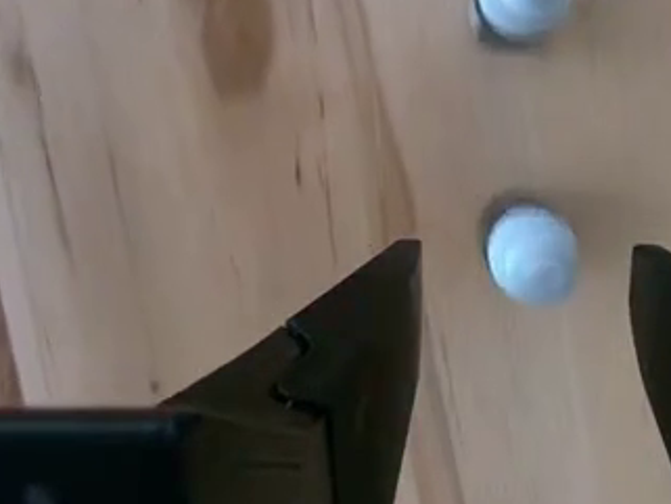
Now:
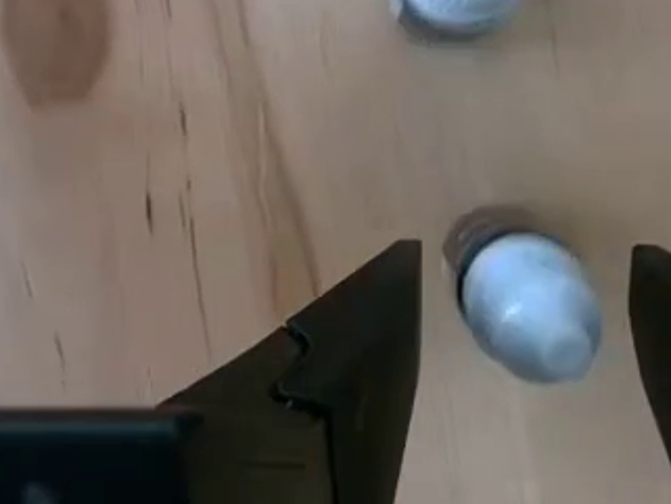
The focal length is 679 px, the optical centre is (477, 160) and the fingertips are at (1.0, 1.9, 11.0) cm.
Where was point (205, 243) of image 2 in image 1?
[336, 195]
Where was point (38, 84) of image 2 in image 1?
[224, 83]
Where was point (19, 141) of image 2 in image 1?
[213, 124]
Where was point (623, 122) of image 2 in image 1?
[643, 107]
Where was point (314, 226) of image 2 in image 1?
[414, 186]
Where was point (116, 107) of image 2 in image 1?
[275, 98]
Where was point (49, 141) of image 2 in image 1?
[231, 123]
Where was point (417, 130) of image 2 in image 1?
[488, 114]
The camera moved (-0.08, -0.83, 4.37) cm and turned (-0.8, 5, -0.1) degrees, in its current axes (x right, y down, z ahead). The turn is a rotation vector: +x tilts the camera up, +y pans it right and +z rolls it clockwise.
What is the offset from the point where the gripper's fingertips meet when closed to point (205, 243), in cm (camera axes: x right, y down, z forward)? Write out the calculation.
Match in image 1: (336, 195)
Lens distortion: small
Corrected for the turn = (336, 195) rotated by (0.8, -5, 0.1) degrees = (273, 186)
Disparity in x = 273 − 205 = 68 px
Pixels from centre = 273 − 477 = -204 px
Depth = (focal length × move right − pixels from centre × move ahead) / disparity = (679 × (-0.08) − (-204) × 4.37) / 68 = (-54.32 − (-891.48)) / 68 = 837.16 / 68 = 12.3 cm
Right of the camera = (x − centre x) × depth / focal length = (205 − 477) × 12.3 / 679 = -4.9 cm
Down from the camera = (y − centre y) × depth / focal length = (243 − 160) × 12.3 / 679 = 1.5 cm
Offset = (right, down, depth) − fingertips = (-4.9, 1.5, 12.3) − (1.0, 1.9, 11.0) = (-5.9, -0.4, 1.3) cm
Between the fingers? no
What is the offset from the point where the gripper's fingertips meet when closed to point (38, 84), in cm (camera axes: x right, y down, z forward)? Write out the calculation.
Match in image 1: (224, 83)
Lens distortion: small
Corrected for the turn = (224, 83) rotated by (0.8, -5, 0.1) degrees = (154, 70)
Disparity in x = 154 − 38 = 116 px
Pixels from centre = 154 − 477 = -323 px
Depth = (focal length × move right − pixels from centre × move ahead) / disparity = (679 × (-0.08) − (-323) × 4.37) / 116 = (-54.32 − (-1411.51)) / 116 = 1357.19 / 116 = 11.7 cm
Right of the camera = (x − centre x) × depth / focal length = (38 − 477) × 11.7 / 679 = -7.6 cm
Down from the camera = (y − centre y) × depth / focal length = (84 − 160) × 11.7 / 679 = -1.3 cm
Offset = (right, down, depth) − fingertips = (-7.6, -1.3, 11.7) − (1.0, 1.9, 11.0) = (-8.6, -3.2, 0.7) cm
Between the fingers? no
